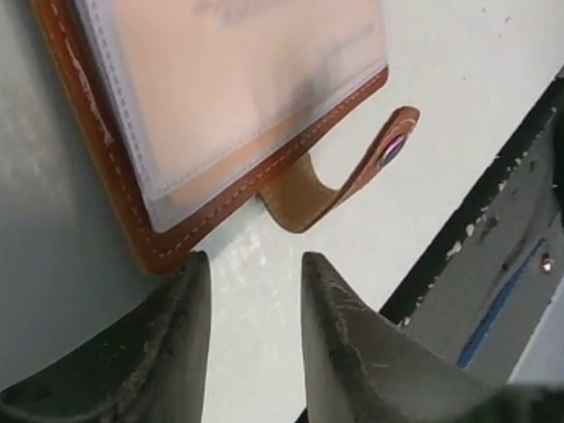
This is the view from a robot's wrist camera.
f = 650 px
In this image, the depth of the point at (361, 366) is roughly 8.3 centimetres.
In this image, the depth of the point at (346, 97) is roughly 17.4 centimetres.
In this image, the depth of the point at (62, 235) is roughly 12.3 centimetres.
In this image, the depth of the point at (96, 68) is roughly 11.2 centimetres.
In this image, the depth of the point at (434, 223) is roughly 25.4 centimetres.
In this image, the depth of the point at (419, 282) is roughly 25.3 centimetres.
